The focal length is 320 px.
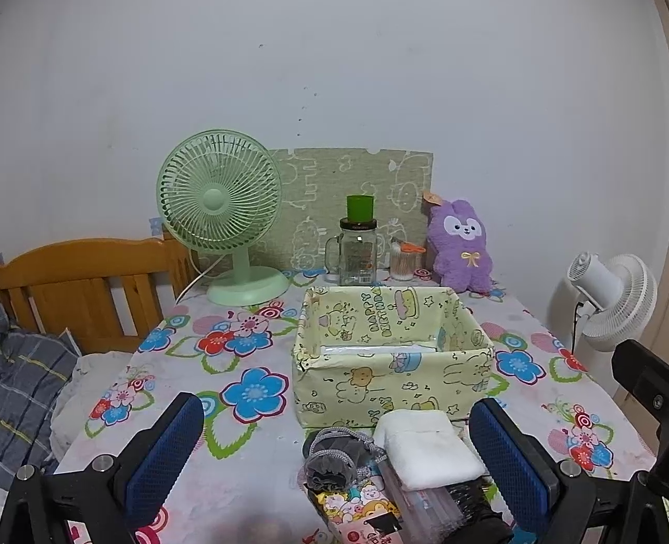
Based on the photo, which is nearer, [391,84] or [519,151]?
[391,84]

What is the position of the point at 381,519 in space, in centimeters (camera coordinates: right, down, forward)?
(3.5, 18.0, 18.1)

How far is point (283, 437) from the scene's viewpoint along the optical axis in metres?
0.298

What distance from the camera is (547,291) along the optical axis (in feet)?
2.668

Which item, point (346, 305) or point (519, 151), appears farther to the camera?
point (519, 151)

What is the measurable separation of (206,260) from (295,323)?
35.5 centimetres

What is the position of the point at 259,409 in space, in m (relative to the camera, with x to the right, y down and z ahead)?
(-0.087, 0.156, 0.336)

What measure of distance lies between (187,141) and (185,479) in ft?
1.530

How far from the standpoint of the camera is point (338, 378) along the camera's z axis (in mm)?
276

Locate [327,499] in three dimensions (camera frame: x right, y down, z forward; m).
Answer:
(-0.005, 0.179, 0.208)

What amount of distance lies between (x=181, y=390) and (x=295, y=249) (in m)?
0.453

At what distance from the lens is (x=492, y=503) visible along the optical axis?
206 mm

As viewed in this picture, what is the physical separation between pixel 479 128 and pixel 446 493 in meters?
0.741

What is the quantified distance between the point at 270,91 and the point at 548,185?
2.412ft

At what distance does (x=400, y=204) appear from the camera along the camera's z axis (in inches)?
28.49

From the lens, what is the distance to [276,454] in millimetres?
276

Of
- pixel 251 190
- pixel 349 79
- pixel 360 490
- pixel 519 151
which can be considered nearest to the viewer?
pixel 360 490

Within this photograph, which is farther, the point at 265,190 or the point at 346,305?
the point at 265,190

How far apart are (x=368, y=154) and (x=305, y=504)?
0.660 metres

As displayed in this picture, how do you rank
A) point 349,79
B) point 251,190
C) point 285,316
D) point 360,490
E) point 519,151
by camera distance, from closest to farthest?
point 360,490
point 251,190
point 285,316
point 349,79
point 519,151

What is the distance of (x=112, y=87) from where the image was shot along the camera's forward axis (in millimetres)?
568

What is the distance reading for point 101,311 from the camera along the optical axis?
748mm

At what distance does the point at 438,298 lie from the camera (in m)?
0.412
